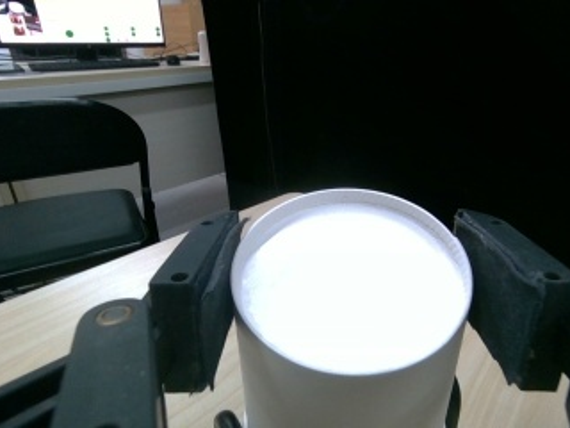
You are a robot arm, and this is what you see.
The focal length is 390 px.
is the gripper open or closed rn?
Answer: partly open, jaws apart around the cup
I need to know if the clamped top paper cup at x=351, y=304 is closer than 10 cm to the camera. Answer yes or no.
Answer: yes
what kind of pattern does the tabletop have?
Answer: light wood grain
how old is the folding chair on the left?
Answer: Can't tell the chair's age from a photo.
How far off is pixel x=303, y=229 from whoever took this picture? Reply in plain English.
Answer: Roughly 10.5 cm.
